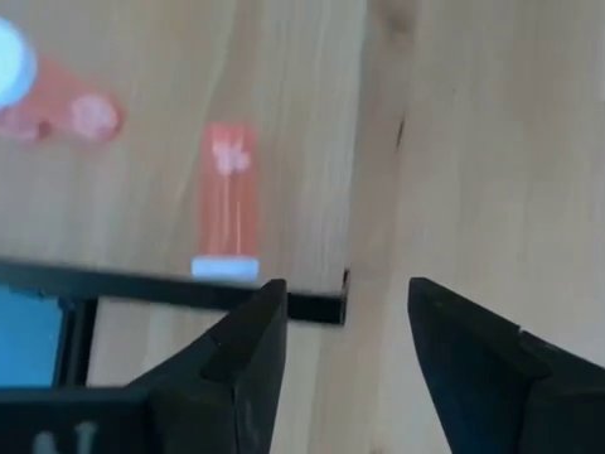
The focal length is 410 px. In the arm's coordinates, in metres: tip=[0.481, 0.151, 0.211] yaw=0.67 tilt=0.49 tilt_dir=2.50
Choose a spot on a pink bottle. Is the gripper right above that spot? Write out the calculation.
Pink bottle: at (6, 80)
Spot straight below the gripper: (361, 280)
Error right in the picture ≈ -0.111 m
Error up in the picture ≈ 0.069 m
Picture right, in the arm's axes = (cos(yaw), sin(yaw)) = (cos(0.67), sin(0.67)) = (0.784, 0.621)
Picture up, in the arm's axes = (-sin(yaw), cos(yaw)) = (-0.621, 0.784)
Move = error right × picture right + error up × picture up = -0.111 × (0.784, 0.621) + 0.069 × (-0.621, 0.784) = (-0.130, -0.015) m
New position = tip + move = (0.481, 0.151) + (-0.130, -0.015) = (0.351, 0.136) m
Length of the move = √((-0.130)² + (-0.015)²) = 0.131 m
Lined up (within 0.02 m)? 0.131 ≥ 0.02, so no
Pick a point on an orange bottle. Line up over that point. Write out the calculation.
Orange bottle: at (223, 221)
Spot straight below the gripper: (361, 280)
Error right in the picture ≈ -0.057 m
Error up in the picture ≈ 0.028 m
Picture right, in the arm's axes = (cos(yaw), sin(yaw)) = (cos(0.67), sin(0.67)) = (0.784, 0.621)
Picture up, in the arm's axes = (-sin(yaw), cos(yaw)) = (-0.621, 0.784)
Move = error right × picture right + error up × picture up = -0.057 × (0.784, 0.621) + 0.028 × (-0.621, 0.784) = (-0.062, -0.013) m
New position = tip + move = (0.481, 0.151) + (-0.062, -0.013) = (0.419, 0.138) m
Length of the move = √((-0.062)² + (-0.013)²) = 0.063 m
Lined up before the move (within 0.02 m)? 0.063 ≥ 0.02, so no
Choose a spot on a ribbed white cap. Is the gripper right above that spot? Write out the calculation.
Ribbed white cap: at (233, 269)
Spot straight below the gripper: (361, 280)
Error right in the picture ≈ -0.050 m
Error up in the picture ≈ 0.008 m
Picture right, in the arm's axes = (cos(yaw), sin(yaw)) = (cos(0.67), sin(0.67)) = (0.784, 0.621)
Picture up, in the arm's axes = (-sin(yaw), cos(yaw)) = (-0.621, 0.784)
Move = error right × picture right + error up × picture up = -0.050 × (0.784, 0.621) + 0.008 × (-0.621, 0.784) = (-0.044, -0.025) m
New position = tip + move = (0.481, 0.151) + (-0.044, -0.025) = (0.437, 0.126) m
Length of the move = √((-0.044)² + (-0.025)²) = 0.051 m
Lined up (within 0.02 m)? 0.051 ≥ 0.02, so no
